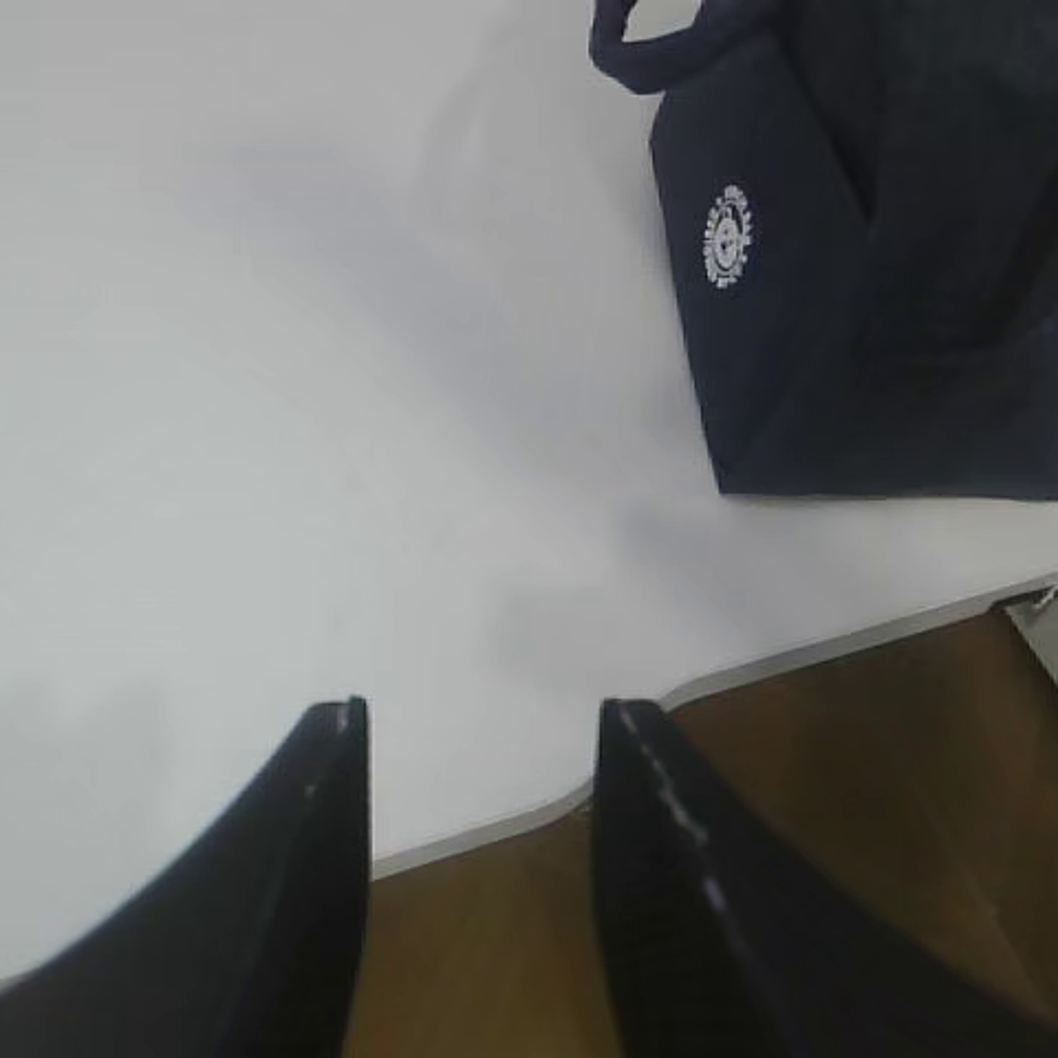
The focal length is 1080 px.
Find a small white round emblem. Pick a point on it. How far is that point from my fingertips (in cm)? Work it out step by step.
Where the fingertips would meet: pixel (488, 813), depth ≈ 12.0 cm
Small white round emblem: pixel (732, 234), depth ≈ 36.3 cm
Forward = object depth - fingertip depth = 36.3 - 12.0 = 24.3 cm
Right of the fingertips ≈ 8.7 cm
Down from the fingertips ≈ -12.2 cm
Distance = sqrt(forward^2 + right^2 + down^2) = sqrt(24.3^2 + 8.7^2 + (-12.2)^2) = 28.5 cm
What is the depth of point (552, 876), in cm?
99.5
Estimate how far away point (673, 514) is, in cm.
37.8
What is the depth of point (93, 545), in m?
0.374
